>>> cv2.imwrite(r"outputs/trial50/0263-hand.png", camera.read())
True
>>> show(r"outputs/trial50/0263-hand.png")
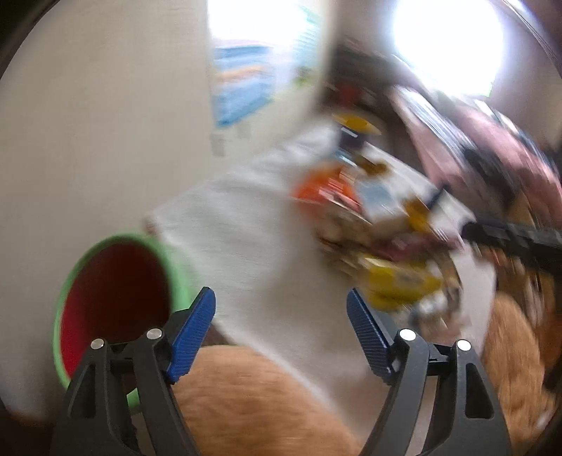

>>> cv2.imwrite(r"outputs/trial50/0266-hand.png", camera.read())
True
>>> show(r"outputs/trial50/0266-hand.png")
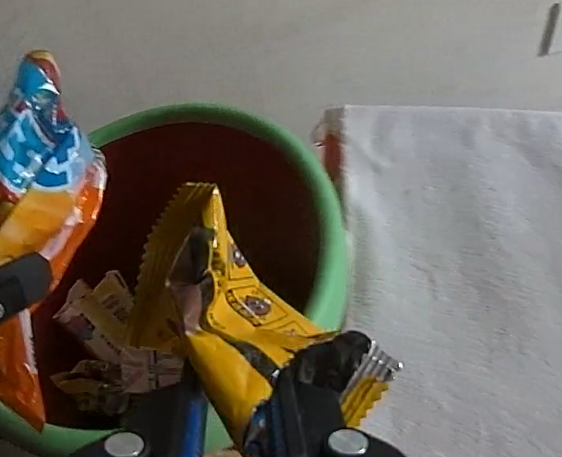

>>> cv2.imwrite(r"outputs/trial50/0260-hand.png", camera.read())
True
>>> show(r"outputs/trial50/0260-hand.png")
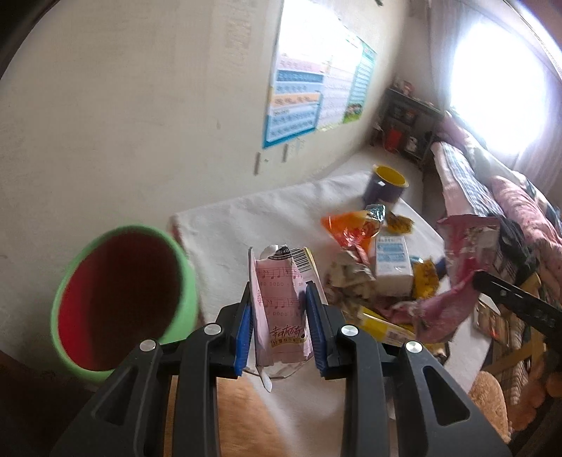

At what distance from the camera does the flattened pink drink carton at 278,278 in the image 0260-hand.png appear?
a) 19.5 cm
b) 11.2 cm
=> b)
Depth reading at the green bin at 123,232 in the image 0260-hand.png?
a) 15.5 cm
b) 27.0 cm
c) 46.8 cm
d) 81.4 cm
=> b)
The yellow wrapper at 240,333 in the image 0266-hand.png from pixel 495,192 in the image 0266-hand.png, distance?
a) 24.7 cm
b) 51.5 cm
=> a)
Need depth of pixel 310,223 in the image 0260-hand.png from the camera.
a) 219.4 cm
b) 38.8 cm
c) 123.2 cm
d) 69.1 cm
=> b)
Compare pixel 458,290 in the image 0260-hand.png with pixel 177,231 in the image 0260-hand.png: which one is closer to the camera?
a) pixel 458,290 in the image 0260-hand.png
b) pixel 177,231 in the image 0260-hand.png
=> a)
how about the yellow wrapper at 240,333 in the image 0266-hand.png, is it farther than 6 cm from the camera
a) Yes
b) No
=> a)
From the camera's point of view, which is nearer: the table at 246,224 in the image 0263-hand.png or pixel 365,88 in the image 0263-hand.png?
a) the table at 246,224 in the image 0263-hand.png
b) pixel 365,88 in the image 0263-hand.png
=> a)
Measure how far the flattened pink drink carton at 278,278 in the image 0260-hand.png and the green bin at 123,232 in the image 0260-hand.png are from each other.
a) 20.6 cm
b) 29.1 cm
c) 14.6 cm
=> b)
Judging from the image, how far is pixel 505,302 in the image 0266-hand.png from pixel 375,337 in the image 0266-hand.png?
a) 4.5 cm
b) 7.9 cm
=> b)
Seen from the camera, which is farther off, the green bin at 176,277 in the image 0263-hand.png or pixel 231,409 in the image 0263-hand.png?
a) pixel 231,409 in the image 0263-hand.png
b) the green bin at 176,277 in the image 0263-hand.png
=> b)
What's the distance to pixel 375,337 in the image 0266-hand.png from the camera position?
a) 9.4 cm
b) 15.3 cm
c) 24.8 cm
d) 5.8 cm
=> c)
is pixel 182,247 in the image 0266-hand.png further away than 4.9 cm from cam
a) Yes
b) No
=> a)
